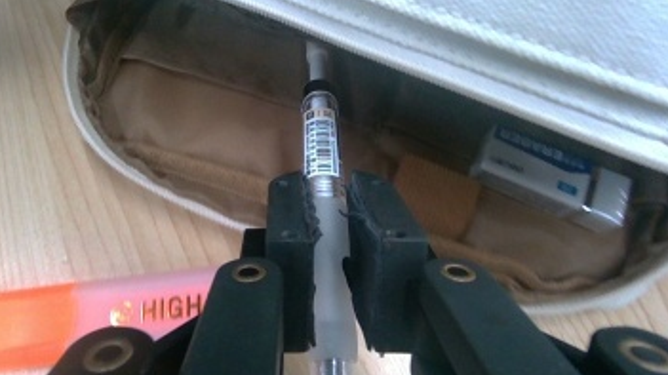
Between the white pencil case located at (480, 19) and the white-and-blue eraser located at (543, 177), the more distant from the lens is the white-and-blue eraser.
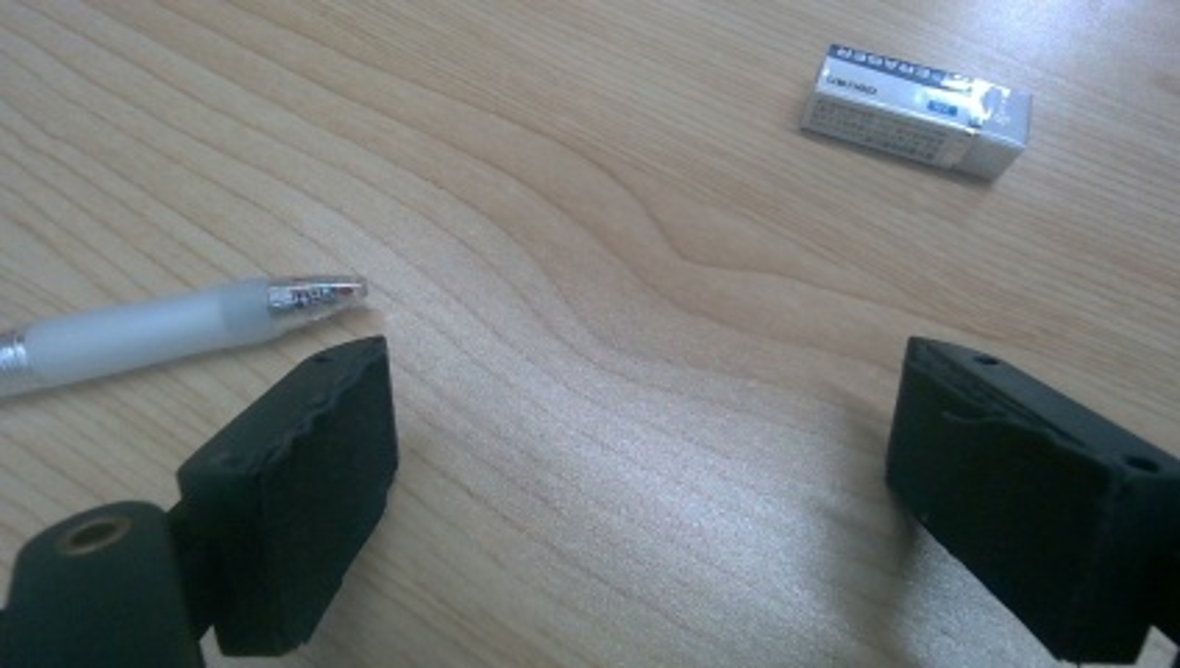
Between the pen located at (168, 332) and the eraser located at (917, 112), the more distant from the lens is the eraser.
